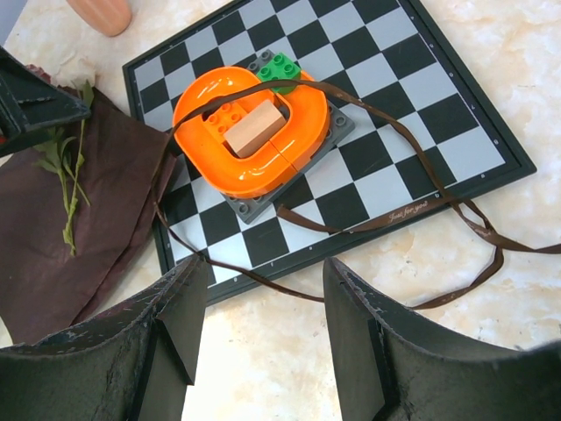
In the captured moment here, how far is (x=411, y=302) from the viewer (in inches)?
11.64

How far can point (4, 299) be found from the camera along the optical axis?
1.414ft

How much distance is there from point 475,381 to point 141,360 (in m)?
0.060

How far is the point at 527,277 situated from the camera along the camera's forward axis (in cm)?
27.6

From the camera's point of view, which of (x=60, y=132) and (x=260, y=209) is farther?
(x=60, y=132)

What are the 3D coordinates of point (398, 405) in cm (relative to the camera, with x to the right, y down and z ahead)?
(2.0, 3.4, 6.6)

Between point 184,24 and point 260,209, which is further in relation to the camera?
point 184,24

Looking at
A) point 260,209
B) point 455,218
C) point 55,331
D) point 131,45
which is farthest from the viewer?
point 131,45

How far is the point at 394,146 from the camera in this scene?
0.316 meters

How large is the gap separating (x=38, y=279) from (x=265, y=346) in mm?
284

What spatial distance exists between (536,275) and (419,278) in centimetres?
7.9

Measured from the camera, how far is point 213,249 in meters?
0.342

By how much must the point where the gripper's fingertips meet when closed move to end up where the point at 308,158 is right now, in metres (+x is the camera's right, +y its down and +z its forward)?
(0.030, -0.065, 0.171)

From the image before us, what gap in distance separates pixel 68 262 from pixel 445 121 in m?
0.403

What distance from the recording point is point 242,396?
0.315m

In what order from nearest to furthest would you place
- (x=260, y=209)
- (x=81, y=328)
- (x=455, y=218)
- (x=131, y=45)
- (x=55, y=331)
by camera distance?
(x=81, y=328) → (x=455, y=218) → (x=260, y=209) → (x=55, y=331) → (x=131, y=45)

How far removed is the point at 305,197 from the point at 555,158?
196mm

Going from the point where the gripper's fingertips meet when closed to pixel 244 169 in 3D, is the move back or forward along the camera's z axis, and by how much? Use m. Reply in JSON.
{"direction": "forward", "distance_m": 0.176}

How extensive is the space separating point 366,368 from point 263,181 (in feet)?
0.799

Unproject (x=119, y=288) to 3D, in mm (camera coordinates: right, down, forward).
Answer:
(-165, 79, 383)

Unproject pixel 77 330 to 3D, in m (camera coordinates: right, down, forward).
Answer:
(-0.043, 0.025, 0.078)

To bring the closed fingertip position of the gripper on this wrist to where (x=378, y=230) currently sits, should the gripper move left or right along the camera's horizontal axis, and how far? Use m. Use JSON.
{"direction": "right", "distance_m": 0.084}

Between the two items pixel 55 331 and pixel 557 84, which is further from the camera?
pixel 55 331

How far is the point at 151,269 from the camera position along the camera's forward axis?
378 millimetres

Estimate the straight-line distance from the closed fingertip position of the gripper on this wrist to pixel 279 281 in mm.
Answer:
187

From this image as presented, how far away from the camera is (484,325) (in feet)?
0.904

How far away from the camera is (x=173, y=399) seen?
99 mm
